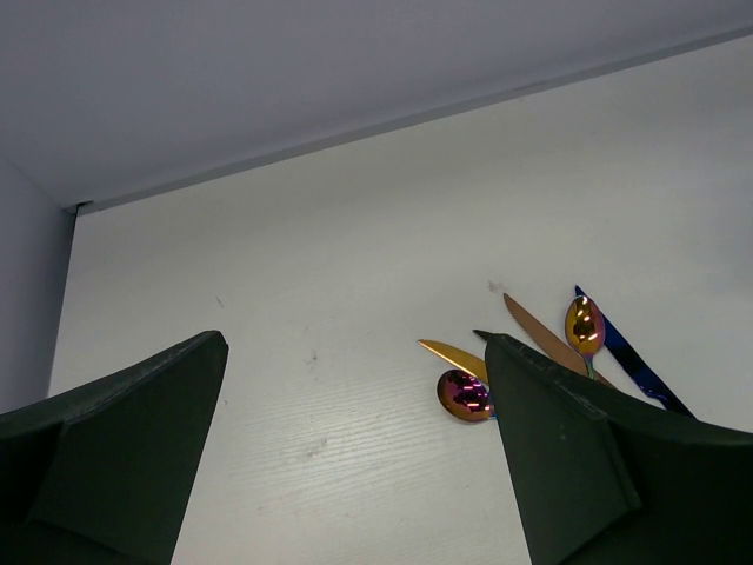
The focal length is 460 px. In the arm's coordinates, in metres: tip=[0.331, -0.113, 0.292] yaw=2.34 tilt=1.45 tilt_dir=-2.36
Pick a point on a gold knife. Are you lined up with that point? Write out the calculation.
Gold knife: at (451, 352)
Going straight down, the gripper lands at: (413, 487)
Gap right in the picture ≈ 0.041 m
Gap up in the picture ≈ 0.117 m
Picture right, in the arm's axes = (cos(yaw), sin(yaw)) = (cos(2.34), sin(2.34)) = (-0.696, 0.718)
Picture up, in the arm's axes = (-sin(yaw), cos(yaw)) = (-0.718, -0.696)
Move = gap right × picture right + gap up × picture up = 0.041 × (-0.696, 0.718) + 0.117 × (-0.718, -0.696) = (-0.113, -0.052) m
New position = tip + move = (0.331, -0.113) + (-0.113, -0.052) = (0.218, -0.165) m
Distance to move = √((-0.113)² + (-0.052)²) = 0.124 m
Lined up (within 0.02 m)? 0.124 ≥ 0.02, so no
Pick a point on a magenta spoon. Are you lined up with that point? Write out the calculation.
Magenta spoon: at (464, 394)
Going straight down, the gripper lands at: (413, 487)
Gap right in the picture ≈ 0.048 m
Gap up in the picture ≈ 0.072 m
Picture right, in the arm's axes = (cos(yaw), sin(yaw)) = (cos(2.34), sin(2.34)) = (-0.696, 0.718)
Picture up, in the arm's axes = (-sin(yaw), cos(yaw)) = (-0.718, -0.696)
Move = gap right × picture right + gap up × picture up = 0.048 × (-0.696, 0.718) + 0.072 × (-0.718, -0.696) = (-0.085, -0.016) m
New position = tip + move = (0.331, -0.113) + (-0.085, -0.016) = (0.246, -0.129) m
Distance to move = √((-0.085)² + (-0.016)²) = 0.086 m
Lined up (within 0.02 m)? 0.086 ≥ 0.02, so no
